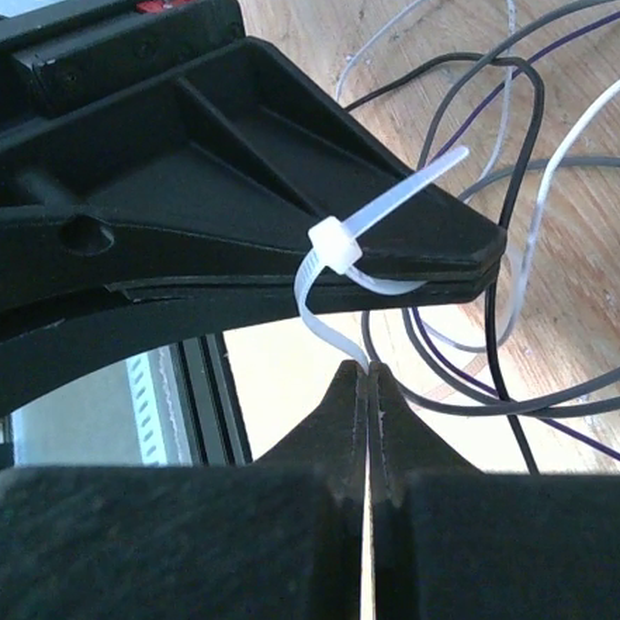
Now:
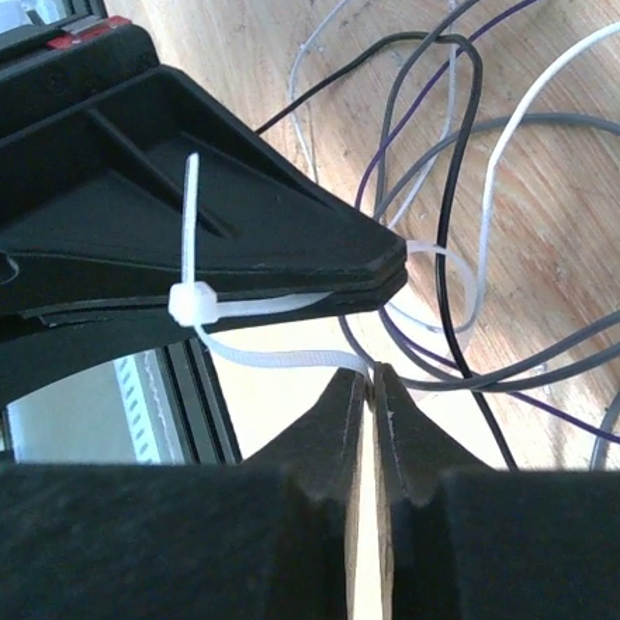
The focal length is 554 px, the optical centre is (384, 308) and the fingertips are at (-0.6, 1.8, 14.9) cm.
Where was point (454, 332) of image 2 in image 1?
[493, 353]
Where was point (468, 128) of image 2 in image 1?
[530, 148]
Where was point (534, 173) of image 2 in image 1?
[588, 198]
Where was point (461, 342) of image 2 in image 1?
[498, 364]
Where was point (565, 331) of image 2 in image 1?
[612, 360]
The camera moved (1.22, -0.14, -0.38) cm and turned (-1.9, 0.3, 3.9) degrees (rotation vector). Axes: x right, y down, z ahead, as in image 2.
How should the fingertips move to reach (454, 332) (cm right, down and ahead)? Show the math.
In image 1: (493, 353)
Lens distortion: small
Corrected for the turn = (493, 353) rotated by (1.9, -0.3, -3.9) degrees = (492, 327)
Shift in x = 492 − 454 = 38 px
Pixels from centre = 492 − 384 = 108 px
Depth = (focal length × move right − pixels from centre × move ahead) / shift = (554 × 1.22 − 108 × (-0.38)) / 38 = (675.88 − (-41.04)) / 38 = 716.92 / 38 = 18.9 cm
Right of the camera = (x − centre x) × depth / focal length = (454 − 384) × 18.9 / 554 = 2.4 cm
Down from the camera = (y − centre y) × depth / focal length = (332 − 308) × 18.9 / 554 = 0.8 cm
From the fingertips = (right, down, depth) − fingertips = (2.4, 0.8, 18.9) − (-0.6, 1.8, 14.9) = (3.0, -1.0, 4.0) cm
Would closing now pinch that exact spot? no
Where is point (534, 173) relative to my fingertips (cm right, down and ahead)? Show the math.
In image 1: (588, 198)
Lens distortion: small
Corrected for the turn = (588, 198) rotated by (1.9, -0.3, -3.9) degrees = (578, 165)
Shift in x = 578 − 534 = 44 px
Pixels from centre = 578 − 384 = 194 px
Depth = (focal length × move right − pixels from centre × move ahead) / shift = (554 × 1.22 − 194 × (-0.38)) / 44 = (675.88 − (-73.72)) / 44 = 749.6 / 44 = 17.0 cm
Right of the camera = (x − centre x) × depth / focal length = (534 − 384) × 17.0 / 554 = 4.6 cm
Down from the camera = (y − centre y) × depth / focal length = (173 − 308) × 17.0 / 554 = -4.1 cm
From the fingertips = (right, down, depth) − fingertips = (4.6, -4.1, 17.0) − (-0.6, 1.8, 14.9) = (5.2, -5.9, 2.1) cm
Would closing now pinch that exact spot? no
